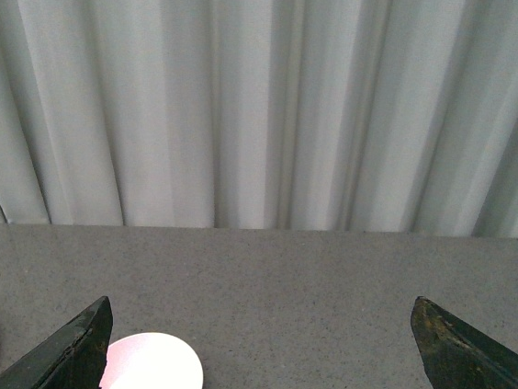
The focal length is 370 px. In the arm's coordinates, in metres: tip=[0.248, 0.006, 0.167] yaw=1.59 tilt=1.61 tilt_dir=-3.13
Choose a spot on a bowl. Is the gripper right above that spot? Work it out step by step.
Bowl: at (151, 384)
Going straight down, the gripper lands: below the picture
Gap right in the picture ≈ -0.097 m
Gap up in the picture ≈ 0.196 m
Picture right, in the arm's axes = (cos(yaw), sin(yaw)) = (cos(1.59), sin(1.59)) = (-0.019, 1.000)
Picture up, in the arm's axes = (-sin(yaw), cos(yaw)) = (-1.000, -0.019)
Move = gap right × picture right + gap up × picture up = -0.097 × (-0.019, 1.000) + 0.196 × (-1.000, -0.019) = (-0.194, -0.101) m
New position = tip + move = (0.248, 0.006) + (-0.194, -0.101) = (0.054, -0.095) m
Length of the move = √((-0.194)² + (-0.101)²) = 0.219 m
Lined up (within 0.02 m)? 0.219 ≥ 0.02, so no
